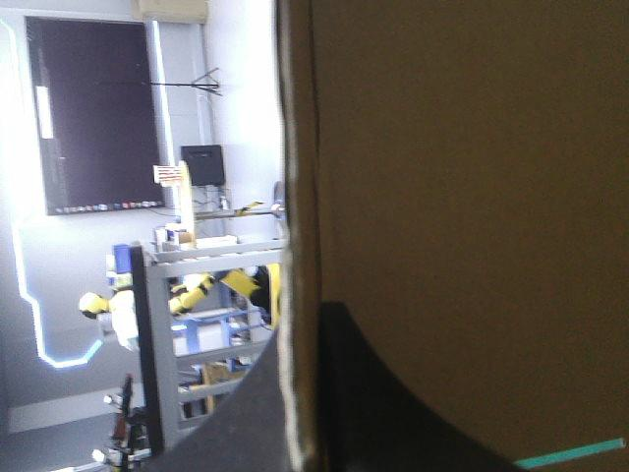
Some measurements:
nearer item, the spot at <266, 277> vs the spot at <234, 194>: the spot at <266, 277>
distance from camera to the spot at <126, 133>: 4.69 m
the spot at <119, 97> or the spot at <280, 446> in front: the spot at <280, 446>
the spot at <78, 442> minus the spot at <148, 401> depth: 2.72 m
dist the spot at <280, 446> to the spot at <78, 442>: 5.03 m
